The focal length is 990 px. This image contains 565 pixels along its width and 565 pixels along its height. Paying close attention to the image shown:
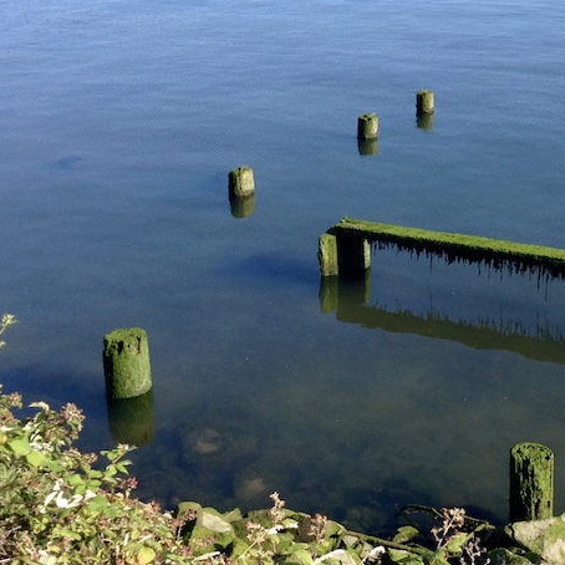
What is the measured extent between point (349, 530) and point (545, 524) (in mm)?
2180

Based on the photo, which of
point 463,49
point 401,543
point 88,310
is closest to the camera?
point 401,543

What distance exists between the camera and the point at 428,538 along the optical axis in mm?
11471

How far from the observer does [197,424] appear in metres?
13.7

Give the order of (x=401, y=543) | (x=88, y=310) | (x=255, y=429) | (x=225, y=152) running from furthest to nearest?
(x=225, y=152) > (x=88, y=310) > (x=255, y=429) > (x=401, y=543)

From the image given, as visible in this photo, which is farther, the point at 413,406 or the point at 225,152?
the point at 225,152

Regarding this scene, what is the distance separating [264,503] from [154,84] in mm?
19762

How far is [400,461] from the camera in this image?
42.6ft

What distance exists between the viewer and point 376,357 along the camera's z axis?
1548 centimetres

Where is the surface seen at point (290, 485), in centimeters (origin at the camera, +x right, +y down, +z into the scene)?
(10, 253, 1255)

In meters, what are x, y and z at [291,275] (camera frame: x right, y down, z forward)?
(0.16, -0.12, 17.78)

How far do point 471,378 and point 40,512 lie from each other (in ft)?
30.6

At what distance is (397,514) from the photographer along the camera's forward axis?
1197 centimetres

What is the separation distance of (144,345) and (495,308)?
6.06 meters

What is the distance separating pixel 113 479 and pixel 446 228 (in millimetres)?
13279

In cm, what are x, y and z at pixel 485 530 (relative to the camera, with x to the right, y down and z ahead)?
(229, 279, 1142)

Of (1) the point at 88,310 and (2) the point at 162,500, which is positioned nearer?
(2) the point at 162,500

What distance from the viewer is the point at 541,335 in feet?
51.5

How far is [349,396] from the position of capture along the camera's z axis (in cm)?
1443

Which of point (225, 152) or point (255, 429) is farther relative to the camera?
point (225, 152)

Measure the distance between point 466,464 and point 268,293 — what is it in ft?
17.9

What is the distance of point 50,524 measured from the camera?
6.61 m

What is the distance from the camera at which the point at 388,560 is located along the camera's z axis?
1058 centimetres
